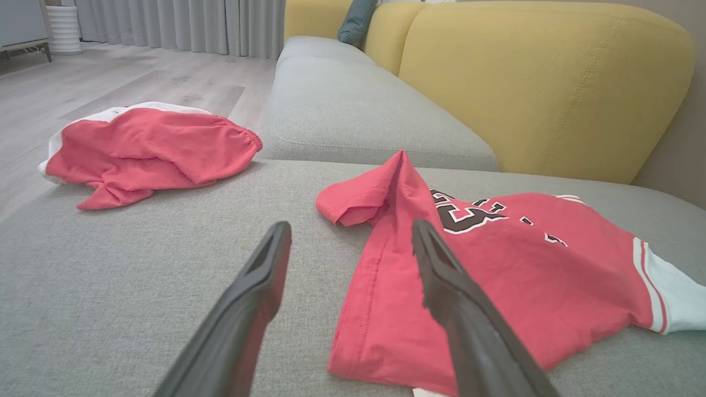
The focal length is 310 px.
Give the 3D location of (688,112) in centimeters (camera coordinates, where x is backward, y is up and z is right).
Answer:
(-64.9, 19.2, 74.2)

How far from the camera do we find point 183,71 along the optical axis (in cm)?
242.1

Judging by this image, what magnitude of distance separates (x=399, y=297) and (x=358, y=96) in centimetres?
71.4

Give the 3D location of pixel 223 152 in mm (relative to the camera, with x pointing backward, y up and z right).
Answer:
(-382, 58, -162)

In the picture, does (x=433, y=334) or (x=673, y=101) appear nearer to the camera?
(x=433, y=334)

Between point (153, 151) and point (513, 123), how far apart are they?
749 mm

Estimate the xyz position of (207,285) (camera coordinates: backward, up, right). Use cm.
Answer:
(-23.1, -6.7, -11.2)

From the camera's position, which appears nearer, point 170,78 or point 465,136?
point 465,136

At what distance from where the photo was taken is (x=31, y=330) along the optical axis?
0.185 m

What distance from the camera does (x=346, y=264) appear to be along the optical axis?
0.874ft

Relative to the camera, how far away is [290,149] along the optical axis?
0.615 m

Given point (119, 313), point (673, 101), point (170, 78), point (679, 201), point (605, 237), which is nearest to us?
point (119, 313)

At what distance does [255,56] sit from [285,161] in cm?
349.0

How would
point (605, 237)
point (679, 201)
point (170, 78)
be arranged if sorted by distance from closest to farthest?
point (605, 237)
point (679, 201)
point (170, 78)

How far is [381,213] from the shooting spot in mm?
310

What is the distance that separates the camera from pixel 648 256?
31.5cm

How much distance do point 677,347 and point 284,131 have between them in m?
0.639

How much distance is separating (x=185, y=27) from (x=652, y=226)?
396.8 centimetres

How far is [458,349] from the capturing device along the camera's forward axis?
71 millimetres

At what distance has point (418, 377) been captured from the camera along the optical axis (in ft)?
0.616

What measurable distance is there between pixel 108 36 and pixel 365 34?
2.805m

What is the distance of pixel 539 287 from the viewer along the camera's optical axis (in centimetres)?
25.5

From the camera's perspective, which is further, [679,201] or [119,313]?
[679,201]
